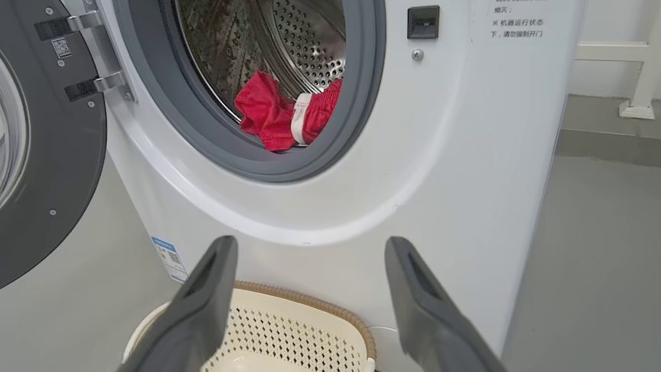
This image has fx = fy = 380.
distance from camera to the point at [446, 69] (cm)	29
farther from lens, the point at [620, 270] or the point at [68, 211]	point at [620, 270]
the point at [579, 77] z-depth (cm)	111
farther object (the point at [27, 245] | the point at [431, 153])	point at [27, 245]
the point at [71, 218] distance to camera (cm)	46
